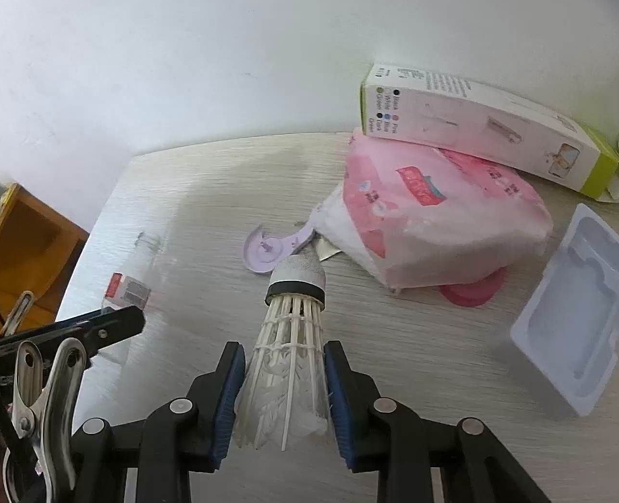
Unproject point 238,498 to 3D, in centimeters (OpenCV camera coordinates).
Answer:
(-4.6, 17.0, 14.9)

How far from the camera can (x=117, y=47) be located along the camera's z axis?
7.73 inches

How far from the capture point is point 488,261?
149mm

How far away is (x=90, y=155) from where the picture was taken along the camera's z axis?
40.0cm

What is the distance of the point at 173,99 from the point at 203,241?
0.163 meters

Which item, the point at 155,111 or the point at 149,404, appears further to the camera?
the point at 155,111

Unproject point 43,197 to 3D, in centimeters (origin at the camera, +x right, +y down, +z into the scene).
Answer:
(-90.4, -21.0, 70.5)

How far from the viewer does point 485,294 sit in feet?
0.553

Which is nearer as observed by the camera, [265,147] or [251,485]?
[251,485]

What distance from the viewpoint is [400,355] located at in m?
0.175

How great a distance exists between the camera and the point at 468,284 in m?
0.174

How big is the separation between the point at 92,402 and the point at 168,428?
25.2 cm

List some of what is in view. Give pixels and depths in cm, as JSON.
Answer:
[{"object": "shuttlecock", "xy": [289, 335], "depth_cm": 11.6}]

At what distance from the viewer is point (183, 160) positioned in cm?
33.8

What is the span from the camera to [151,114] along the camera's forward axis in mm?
292

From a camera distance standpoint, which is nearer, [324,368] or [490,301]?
[324,368]

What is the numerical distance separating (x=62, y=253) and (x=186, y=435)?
4.381 feet

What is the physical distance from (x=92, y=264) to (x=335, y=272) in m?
0.302
